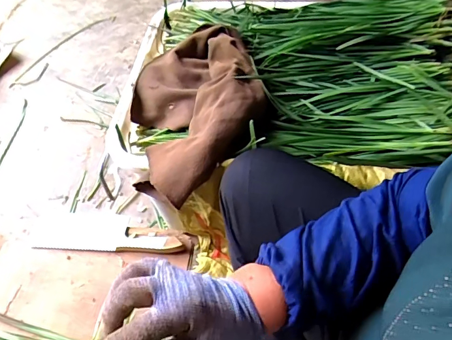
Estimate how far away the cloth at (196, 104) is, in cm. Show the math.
Opposite edges: (228, 27), (176, 207)
Physical span ~ 34.1 cm
Span in the image = sqrt((228 - 176)**2 + (207 - 27)**2) = 187 px
Focal length ~ 400 px
Depth = focal length * physical span / span in the image = 400 * 34.1 / 187 = 72.9 cm
